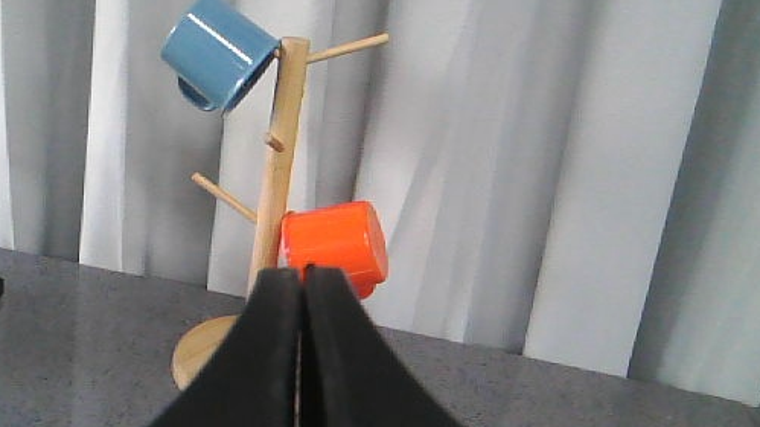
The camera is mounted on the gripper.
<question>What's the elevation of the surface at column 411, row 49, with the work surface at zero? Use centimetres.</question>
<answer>27.3 centimetres.</answer>
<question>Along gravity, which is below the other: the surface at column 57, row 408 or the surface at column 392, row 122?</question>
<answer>The surface at column 57, row 408.</answer>
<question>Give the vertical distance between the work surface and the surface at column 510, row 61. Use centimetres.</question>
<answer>27.6 centimetres.</answer>
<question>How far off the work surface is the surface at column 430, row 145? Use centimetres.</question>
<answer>19.3 centimetres.</answer>
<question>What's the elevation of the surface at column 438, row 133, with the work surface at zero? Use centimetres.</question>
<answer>20.5 centimetres.</answer>
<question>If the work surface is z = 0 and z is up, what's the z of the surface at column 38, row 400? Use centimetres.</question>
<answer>0.0 centimetres.</answer>
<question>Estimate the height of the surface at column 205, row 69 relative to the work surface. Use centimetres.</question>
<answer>26.0 centimetres.</answer>
